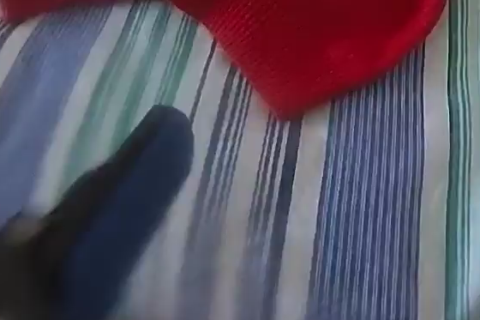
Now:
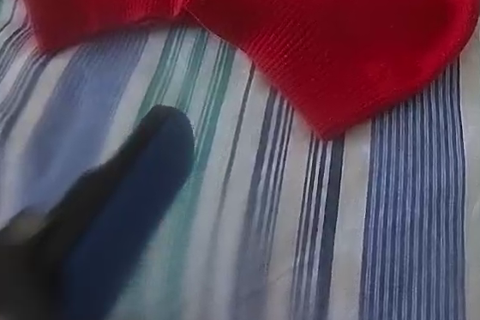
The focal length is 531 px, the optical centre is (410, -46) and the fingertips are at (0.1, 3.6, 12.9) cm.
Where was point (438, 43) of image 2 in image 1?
[404, 27]
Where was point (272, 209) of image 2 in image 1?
[224, 189]
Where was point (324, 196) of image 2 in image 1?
[279, 177]
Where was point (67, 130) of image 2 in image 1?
[27, 100]
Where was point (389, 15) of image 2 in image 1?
out of view
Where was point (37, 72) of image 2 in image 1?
[0, 41]
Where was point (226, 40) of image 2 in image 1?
[189, 14]
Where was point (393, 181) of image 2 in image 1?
[350, 166]
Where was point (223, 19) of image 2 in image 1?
out of view
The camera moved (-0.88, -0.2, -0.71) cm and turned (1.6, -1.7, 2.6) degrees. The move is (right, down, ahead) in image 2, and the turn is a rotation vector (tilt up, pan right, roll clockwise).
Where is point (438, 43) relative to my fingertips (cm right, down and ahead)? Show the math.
Same point in image 1: (404, 27)
Lens distortion: small
With the camera's turn undone = (404, 27) rotated by (-1.6, 1.7, -2.6) degrees = (423, 42)
Parallax in x = 423 − 438 = -15 px
Pixels from centre = 423 − 410 = 13 px
Depth = (focal length × move right − pixels from centre × move ahead) ÷ parallax = (531 × (-0.88) − 13 × (-0.71)) ÷ (-15) = (-467.28 − (-9.23)) ÷ (-15) = -458.05 ÷ (-15) = 30.5 cm
Right of the camera = (x − centre x) × depth ÷ focal length = (438 − 410) × 30.5 ÷ 531 = 1.6 cm
Down from the camera = (y − centre y) × depth ÷ focal length = (43 − (-46)) × 30.5 ÷ 531 = 5.1 cm
Offset = (right, down, depth) − fingertips = (1.6, 5.1, 30.5) − (0.1, 3.6, 12.9) = (1.5, 1.5, 17.6) cm
Would closing now pinch that exact spot? no
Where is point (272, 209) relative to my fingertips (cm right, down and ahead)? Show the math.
Same point in image 1: (224, 189)
Lens distortion: too large to triangulate
Depth ≈ 23.6 cm
Right of the camera ≈ -6.9 cm
Down from the camera ≈ 12.7 cm
Offset = (right, down, depth) − fingertips = (-6.9, 12.7, 23.6) − (0.1, 3.6, 12.9) = (-7.0, 9.1, 10.7) cm
Would closing now pinch that exact spot? no
